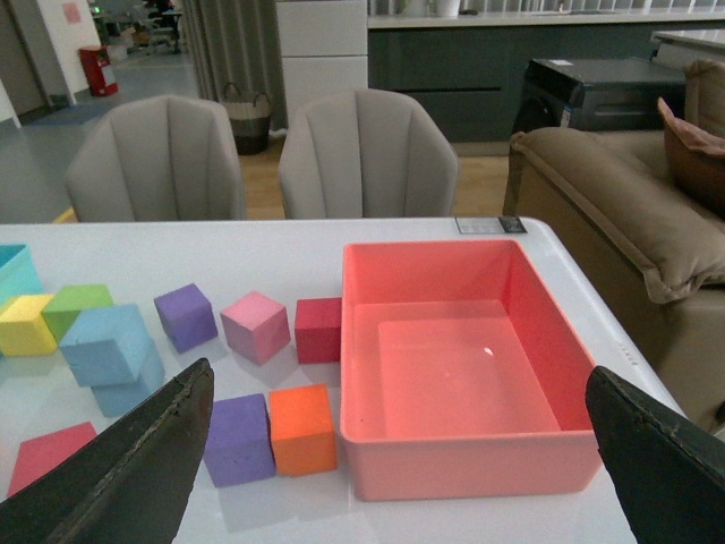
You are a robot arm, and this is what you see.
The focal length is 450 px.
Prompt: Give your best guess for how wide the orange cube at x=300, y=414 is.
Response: Approximately 58 mm.

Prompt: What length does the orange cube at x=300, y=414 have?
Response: Approximately 83 mm.

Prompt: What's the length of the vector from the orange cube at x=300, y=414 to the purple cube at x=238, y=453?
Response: It's about 67 mm.

